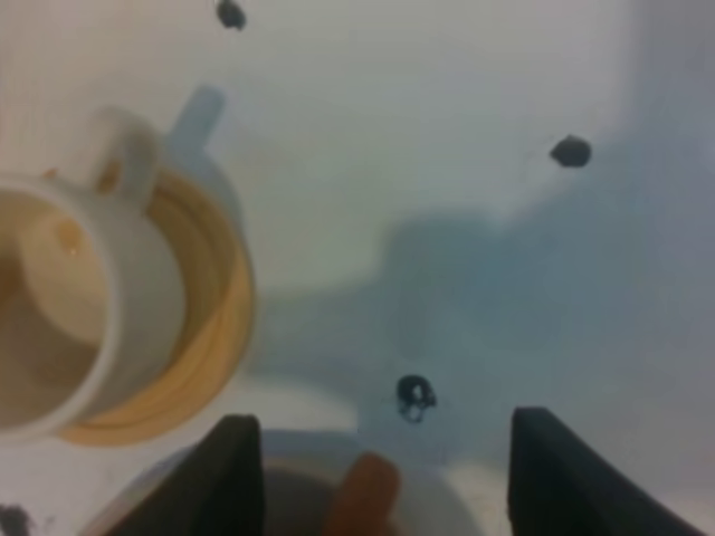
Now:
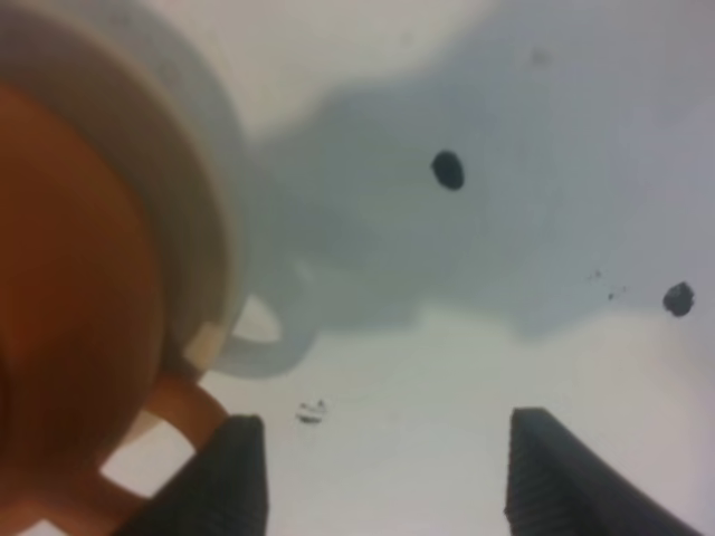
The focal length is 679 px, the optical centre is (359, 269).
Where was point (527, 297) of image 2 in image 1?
out of view
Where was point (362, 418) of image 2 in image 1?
out of view
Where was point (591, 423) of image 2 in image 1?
out of view
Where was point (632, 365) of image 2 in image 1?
out of view
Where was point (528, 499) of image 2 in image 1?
on the gripper
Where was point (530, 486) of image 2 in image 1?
on the gripper
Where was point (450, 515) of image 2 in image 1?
out of view
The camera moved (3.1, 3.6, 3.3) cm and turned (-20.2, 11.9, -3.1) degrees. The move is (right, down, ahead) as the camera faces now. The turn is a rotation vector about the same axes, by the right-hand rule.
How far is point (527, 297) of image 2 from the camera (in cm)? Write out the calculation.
Same point in image 1: out of view, so can't triangulate
Estimated depth ≈ 16.5 cm
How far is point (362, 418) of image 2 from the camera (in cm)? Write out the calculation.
Same point in image 1: out of view, so can't triangulate
Estimated depth ≈ 17.2 cm
